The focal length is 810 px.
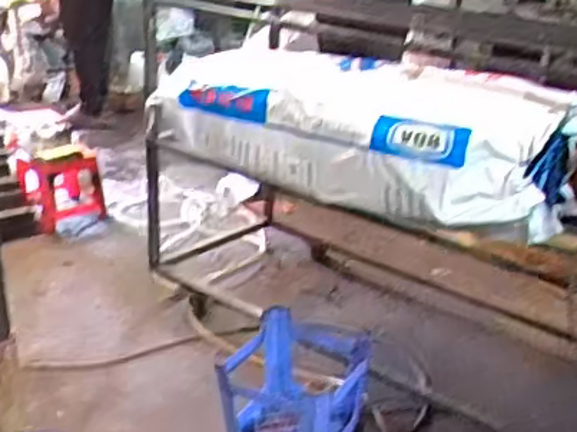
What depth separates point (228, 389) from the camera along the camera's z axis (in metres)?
1.809

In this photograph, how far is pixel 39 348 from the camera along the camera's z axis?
2226 millimetres

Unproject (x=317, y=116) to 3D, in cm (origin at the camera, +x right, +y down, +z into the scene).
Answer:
(6.4, -22.1, 180.1)

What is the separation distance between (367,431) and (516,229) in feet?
2.124

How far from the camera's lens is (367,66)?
5.930 feet

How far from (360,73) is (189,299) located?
3.186ft

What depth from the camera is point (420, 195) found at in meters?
1.662

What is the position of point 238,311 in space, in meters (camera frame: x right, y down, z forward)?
(-0.145, 0.276, 2.351)

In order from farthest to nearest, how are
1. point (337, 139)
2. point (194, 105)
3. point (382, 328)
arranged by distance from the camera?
point (382, 328) > point (194, 105) > point (337, 139)

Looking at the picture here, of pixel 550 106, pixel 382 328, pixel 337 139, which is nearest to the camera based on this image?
pixel 550 106

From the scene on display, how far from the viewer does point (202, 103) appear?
199.5cm

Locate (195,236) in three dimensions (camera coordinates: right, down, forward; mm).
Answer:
(-335, 75, 2925)

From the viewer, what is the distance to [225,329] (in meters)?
2.367

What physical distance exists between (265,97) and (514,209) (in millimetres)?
626

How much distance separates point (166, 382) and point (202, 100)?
69.5cm

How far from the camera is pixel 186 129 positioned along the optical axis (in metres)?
2.033

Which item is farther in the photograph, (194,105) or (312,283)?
(312,283)

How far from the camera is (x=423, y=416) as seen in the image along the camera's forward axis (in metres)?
1.994

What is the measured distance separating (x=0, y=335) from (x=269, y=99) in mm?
774

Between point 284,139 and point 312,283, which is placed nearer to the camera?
point 284,139

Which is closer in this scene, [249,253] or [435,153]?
[435,153]

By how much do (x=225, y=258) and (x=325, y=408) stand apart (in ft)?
3.531

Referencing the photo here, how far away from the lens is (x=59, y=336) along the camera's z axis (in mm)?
2291
